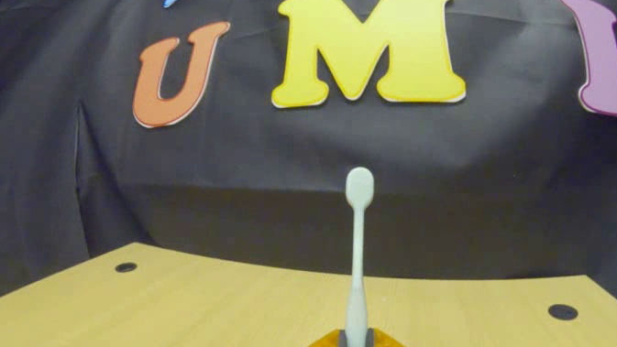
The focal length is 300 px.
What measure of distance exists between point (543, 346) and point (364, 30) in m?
0.756

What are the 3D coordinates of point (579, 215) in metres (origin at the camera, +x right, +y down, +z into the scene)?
(0.570, 0.081, 0.419)

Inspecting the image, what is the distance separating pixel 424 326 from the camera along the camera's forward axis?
1.199ft

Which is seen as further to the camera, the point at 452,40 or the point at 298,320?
the point at 452,40

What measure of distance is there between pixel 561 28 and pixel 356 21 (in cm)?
47.9

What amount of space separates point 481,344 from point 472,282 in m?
0.249

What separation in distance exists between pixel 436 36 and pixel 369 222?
473 mm

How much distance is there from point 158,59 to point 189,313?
90.9 centimetres

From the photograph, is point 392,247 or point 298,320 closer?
point 298,320

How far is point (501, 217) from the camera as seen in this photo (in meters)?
0.485

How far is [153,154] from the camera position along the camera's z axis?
2.683ft

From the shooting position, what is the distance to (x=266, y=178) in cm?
66.3

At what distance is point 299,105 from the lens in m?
0.643

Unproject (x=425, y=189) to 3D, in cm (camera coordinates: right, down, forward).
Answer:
(22.5, 3.1, 53.2)

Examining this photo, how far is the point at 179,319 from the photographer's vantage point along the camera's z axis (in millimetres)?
388

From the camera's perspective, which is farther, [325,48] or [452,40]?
[325,48]

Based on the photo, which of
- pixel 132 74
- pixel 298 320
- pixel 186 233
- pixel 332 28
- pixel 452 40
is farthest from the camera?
pixel 132 74

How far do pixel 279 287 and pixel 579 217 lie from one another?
669mm

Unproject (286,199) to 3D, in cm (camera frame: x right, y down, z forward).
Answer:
(-4.9, 6.3, 64.5)

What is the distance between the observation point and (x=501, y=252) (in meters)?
0.494

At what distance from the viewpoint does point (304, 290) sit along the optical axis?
526mm

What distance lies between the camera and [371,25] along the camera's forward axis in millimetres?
574

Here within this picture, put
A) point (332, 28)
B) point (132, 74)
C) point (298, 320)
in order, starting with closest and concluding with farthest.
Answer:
point (298, 320)
point (332, 28)
point (132, 74)
